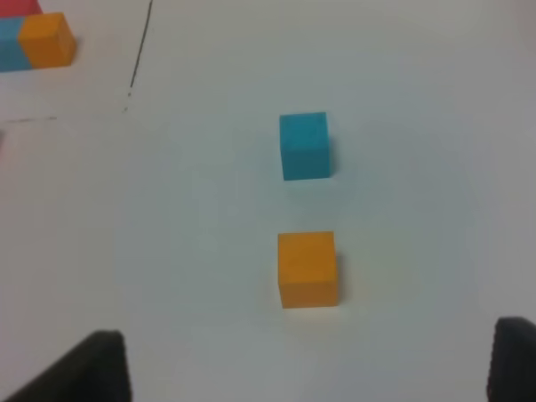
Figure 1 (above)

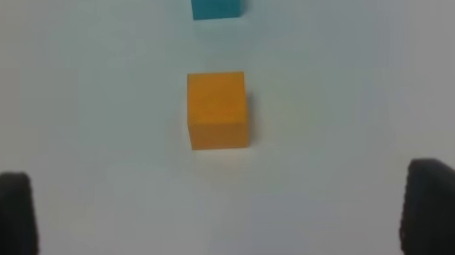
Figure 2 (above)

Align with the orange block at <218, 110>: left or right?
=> Pretty sure it's right.
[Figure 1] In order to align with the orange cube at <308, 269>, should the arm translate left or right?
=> It's right for the orange cube at <308, 269>.
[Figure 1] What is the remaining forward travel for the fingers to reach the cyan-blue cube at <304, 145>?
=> The cyan-blue cube at <304, 145>: 32.3 centimeters.
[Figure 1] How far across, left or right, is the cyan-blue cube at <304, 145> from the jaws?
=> It comes to 1.4 centimeters right.
